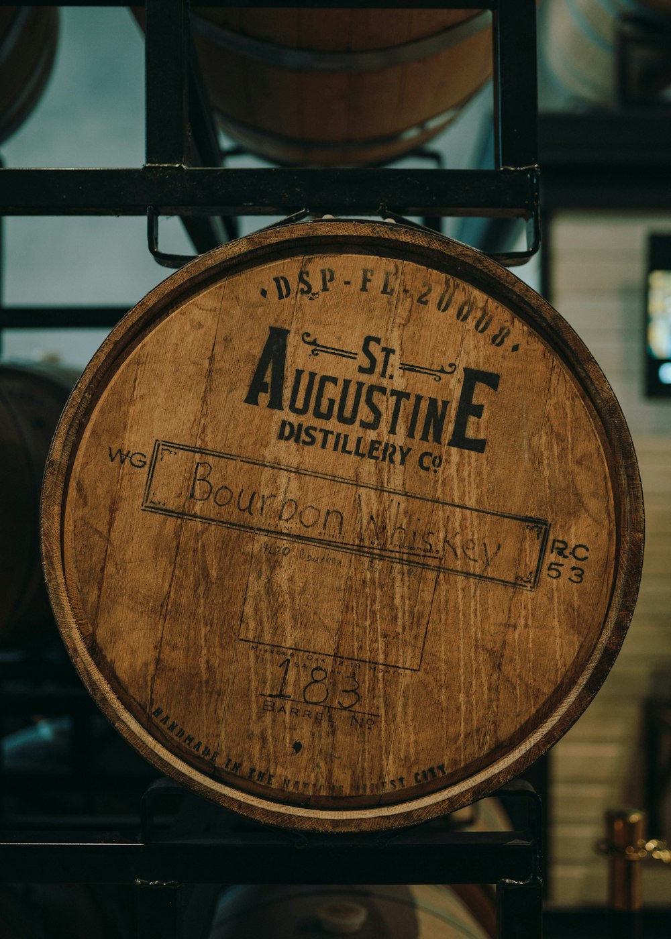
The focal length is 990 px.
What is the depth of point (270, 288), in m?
0.950
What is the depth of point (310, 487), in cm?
94.3
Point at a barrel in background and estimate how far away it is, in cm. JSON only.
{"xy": [338, 78], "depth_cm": 125.2}
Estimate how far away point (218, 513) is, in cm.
94.2
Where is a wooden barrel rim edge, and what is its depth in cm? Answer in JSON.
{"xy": [605, 427], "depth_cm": 92.9}
